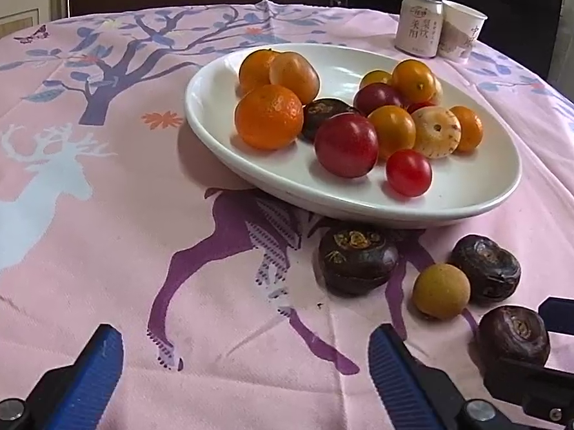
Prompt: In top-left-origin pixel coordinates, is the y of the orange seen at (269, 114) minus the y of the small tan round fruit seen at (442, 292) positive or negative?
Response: Negative

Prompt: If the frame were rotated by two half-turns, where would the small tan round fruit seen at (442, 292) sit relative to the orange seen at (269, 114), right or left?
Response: Right

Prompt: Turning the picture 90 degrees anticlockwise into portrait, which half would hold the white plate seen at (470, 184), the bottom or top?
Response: Top

